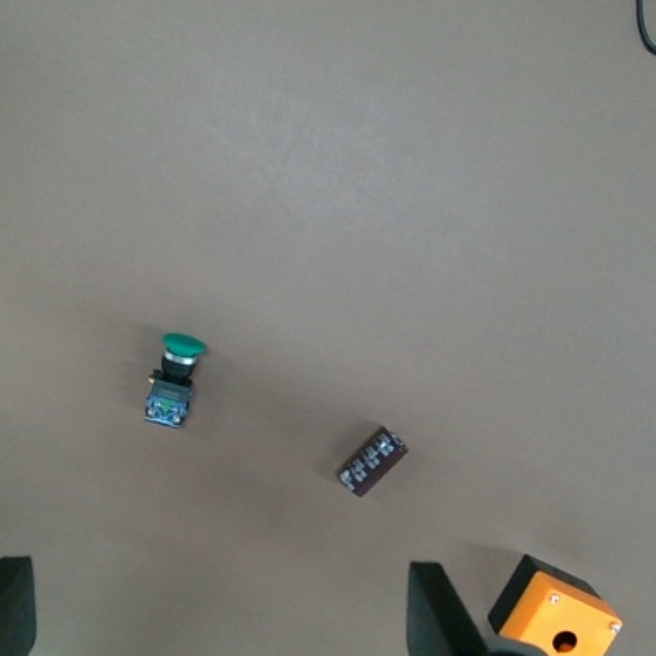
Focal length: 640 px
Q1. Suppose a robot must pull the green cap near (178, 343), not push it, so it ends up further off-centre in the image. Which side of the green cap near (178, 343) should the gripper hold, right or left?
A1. left

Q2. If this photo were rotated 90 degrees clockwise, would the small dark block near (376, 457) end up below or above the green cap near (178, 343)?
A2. below

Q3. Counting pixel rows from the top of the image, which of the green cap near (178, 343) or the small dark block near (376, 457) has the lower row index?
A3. the green cap

